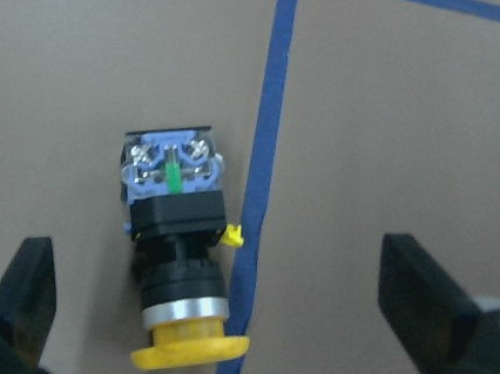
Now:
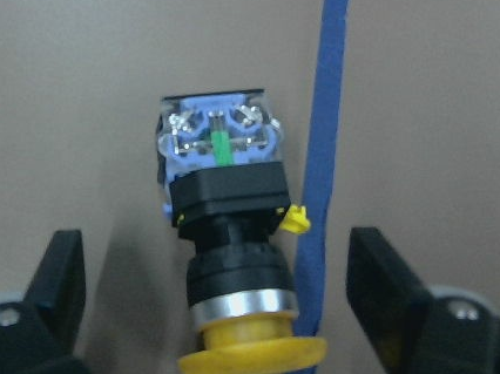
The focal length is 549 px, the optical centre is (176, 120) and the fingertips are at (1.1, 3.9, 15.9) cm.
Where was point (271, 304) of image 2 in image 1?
[207, 309]
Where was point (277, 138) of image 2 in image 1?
[219, 170]
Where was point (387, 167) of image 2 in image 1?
[314, 189]
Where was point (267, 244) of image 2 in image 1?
[206, 259]
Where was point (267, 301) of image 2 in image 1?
[203, 307]
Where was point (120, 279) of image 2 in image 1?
[85, 283]
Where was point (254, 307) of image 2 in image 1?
[192, 312]
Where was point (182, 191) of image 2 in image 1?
[139, 214]
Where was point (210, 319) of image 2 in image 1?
[157, 321]
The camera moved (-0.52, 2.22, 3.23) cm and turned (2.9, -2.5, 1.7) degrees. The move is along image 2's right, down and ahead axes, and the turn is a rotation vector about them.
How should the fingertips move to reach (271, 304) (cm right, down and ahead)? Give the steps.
In image 1: (207, 309)
Lens distortion: small
With the camera's turn undone = (207, 309) rotated by (-2.9, 2.5, -1.7) degrees = (238, 340)
Disparity in y = 340 − 304 = 36 px
Pixels from centre = 340 − 120 = 220 px
Depth = (focal length × move down − pixels from centre × move ahead) ÷ disparity = (549 × 2.22 − 220 × 3.23) ÷ 36 = (1218.78 − 710.6) ÷ 36 = 508.18 ÷ 36 = 14.1 cm
Right of the camera = (x − centre x) × depth ÷ focal length = (271 − 176) × 14.1 ÷ 549 = 2.4 cm
Down from the camera = (y − centre y) × depth ÷ focal length = (304 − 120) × 14.1 ÷ 549 = 4.7 cm
Offset = (right, down, depth) − fingertips = (2.4, 4.7, 14.1) − (1.1, 3.9, 15.9) = (1.3, 0.8, -1.8) cm
Between the fingers? yes
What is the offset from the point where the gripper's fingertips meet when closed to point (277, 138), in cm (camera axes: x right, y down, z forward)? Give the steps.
In image 1: (219, 170)
Lens distortion: small
With the camera's turn undone = (219, 170) rotated by (-2.9, 2.5, -1.7) degrees = (245, 197)
Disparity in y = 197 − 138 = 59 px
Pixels from centre = 197 − 120 = 77 px
Depth = (focal length × move down − pixels from centre × move ahead) ÷ disparity = (549 × 2.22 − 77 × 3.23) ÷ 59 = (1218.78 − 248.71) ÷ 59 = 970.07 ÷ 59 = 16.4 cm
Right of the camera = (x − centre x) × depth ÷ focal length = (277 − 176) × 16.4 ÷ 549 = 3.0 cm
Down from the camera = (y − centre y) × depth ÷ focal length = (138 − 120) × 16.4 ÷ 549 = 0.5 cm
Offset = (right, down, depth) − fingertips = (3.0, 0.5, 16.4) − (1.1, 3.9, 15.9) = (1.9, -3.4, 0.5) cm
Between the fingers? no
